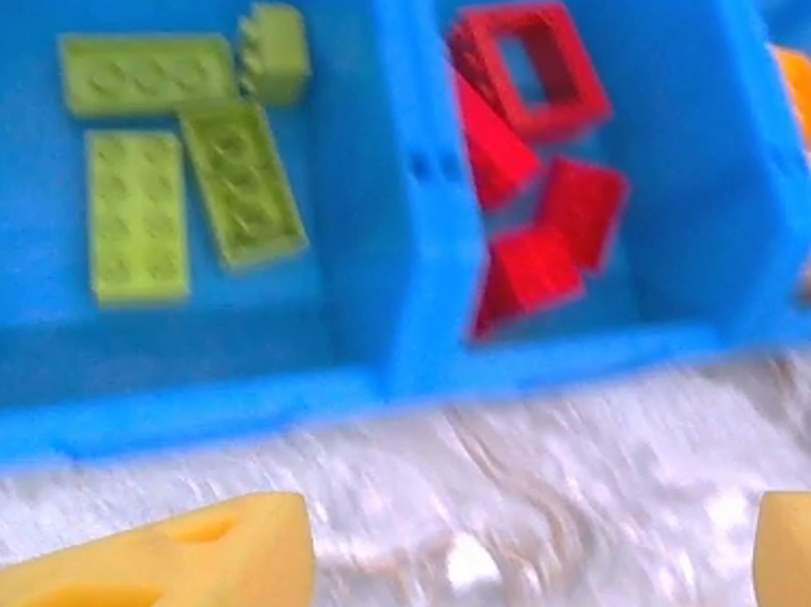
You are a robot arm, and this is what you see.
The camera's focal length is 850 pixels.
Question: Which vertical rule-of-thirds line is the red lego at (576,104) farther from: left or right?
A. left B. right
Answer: A

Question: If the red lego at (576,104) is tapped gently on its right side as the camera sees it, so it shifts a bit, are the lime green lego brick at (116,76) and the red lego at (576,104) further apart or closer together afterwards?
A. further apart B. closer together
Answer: B

